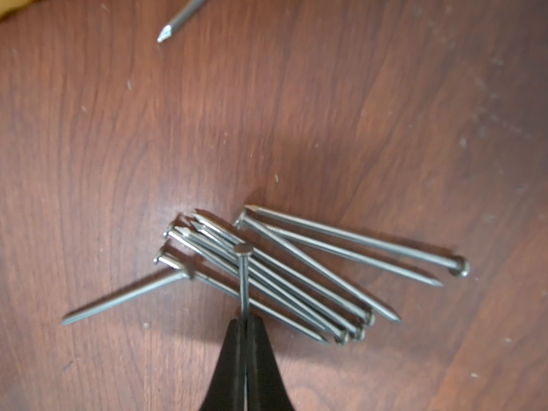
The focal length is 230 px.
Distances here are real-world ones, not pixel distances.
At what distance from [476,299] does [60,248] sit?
16.2 cm

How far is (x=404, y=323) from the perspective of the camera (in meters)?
0.097

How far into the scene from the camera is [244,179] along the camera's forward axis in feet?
0.260

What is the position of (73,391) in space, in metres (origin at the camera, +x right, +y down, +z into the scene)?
(-0.102, 0.088, 0.106)

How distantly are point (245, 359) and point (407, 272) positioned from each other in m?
0.064

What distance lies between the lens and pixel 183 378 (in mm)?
104

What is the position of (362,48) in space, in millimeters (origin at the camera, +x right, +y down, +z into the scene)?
(25, -43, 70)

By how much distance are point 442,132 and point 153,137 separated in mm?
93

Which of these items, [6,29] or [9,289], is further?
[9,289]

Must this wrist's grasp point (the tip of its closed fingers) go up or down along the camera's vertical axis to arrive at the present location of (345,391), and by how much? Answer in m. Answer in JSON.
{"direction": "down", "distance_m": 0.027}

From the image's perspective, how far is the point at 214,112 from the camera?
7.3cm

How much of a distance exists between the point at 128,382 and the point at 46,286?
0.187 feet

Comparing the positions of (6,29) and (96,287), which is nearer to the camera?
(6,29)

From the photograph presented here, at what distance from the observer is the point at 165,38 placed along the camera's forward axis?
67 mm

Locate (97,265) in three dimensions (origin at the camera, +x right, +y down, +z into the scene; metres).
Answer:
(-0.073, 0.023, 0.087)

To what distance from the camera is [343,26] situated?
2.70 inches

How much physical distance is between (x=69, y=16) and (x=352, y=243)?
0.115 metres

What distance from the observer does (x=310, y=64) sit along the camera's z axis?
7.1cm

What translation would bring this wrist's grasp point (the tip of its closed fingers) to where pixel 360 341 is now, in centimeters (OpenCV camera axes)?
(4.5, 0.2, 0.3)

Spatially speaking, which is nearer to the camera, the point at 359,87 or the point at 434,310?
the point at 359,87

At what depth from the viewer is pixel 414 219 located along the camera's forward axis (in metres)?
0.086

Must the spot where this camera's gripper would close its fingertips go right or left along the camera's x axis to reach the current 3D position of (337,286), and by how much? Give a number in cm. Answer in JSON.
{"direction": "right", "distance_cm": 3.5}

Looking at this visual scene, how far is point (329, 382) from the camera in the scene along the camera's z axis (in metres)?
0.105

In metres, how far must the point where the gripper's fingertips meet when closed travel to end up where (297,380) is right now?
0.032

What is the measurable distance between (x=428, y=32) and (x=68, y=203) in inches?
5.15
